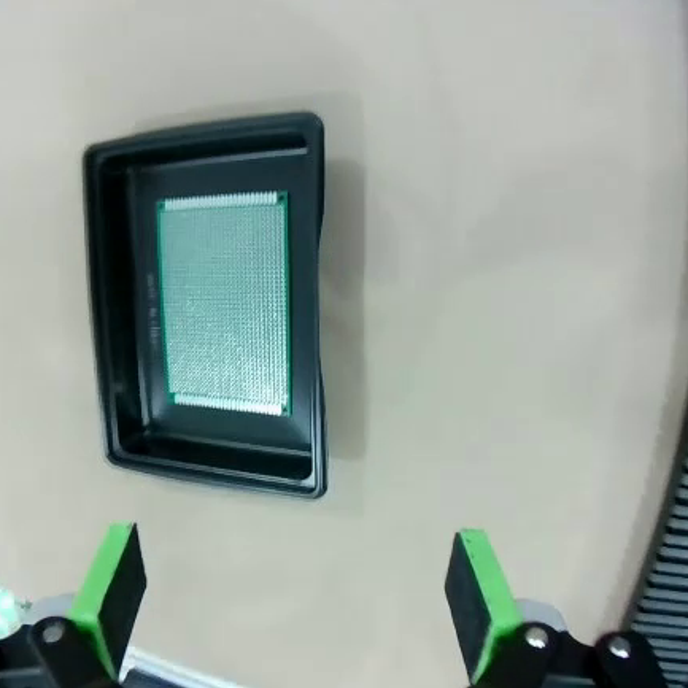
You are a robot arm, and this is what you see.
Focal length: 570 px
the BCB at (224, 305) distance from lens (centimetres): 31.0
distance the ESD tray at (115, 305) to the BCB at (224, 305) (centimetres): 6.5
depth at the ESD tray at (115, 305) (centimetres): 31.5
